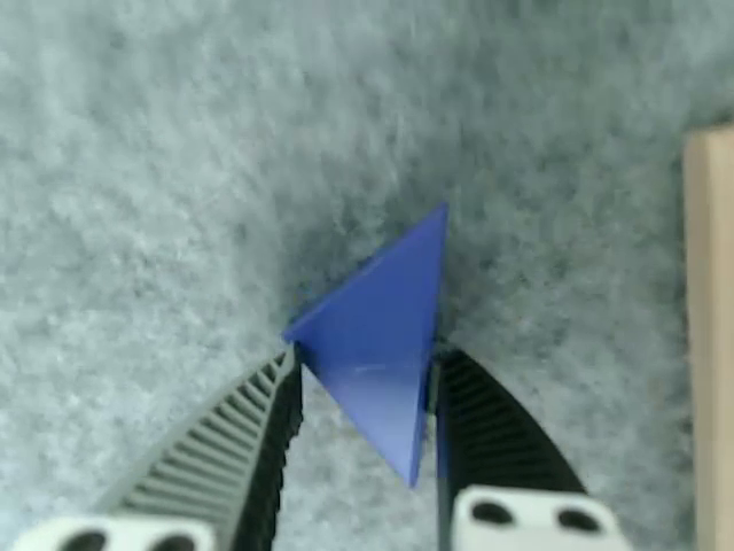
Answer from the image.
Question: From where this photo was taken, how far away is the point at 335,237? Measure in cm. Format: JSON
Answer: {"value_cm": 11.5}

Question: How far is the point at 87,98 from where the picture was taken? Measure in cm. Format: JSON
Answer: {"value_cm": 10.7}

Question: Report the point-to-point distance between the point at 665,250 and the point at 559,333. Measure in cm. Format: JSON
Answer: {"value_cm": 2.9}

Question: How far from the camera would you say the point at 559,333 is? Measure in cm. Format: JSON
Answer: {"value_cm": 12.1}

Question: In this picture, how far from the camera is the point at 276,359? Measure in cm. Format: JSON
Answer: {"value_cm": 11.2}

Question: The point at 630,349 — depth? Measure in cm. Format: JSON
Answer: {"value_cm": 12.1}

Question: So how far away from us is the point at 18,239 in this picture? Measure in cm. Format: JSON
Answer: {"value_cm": 11.6}

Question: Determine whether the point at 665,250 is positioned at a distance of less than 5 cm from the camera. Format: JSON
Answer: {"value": false}

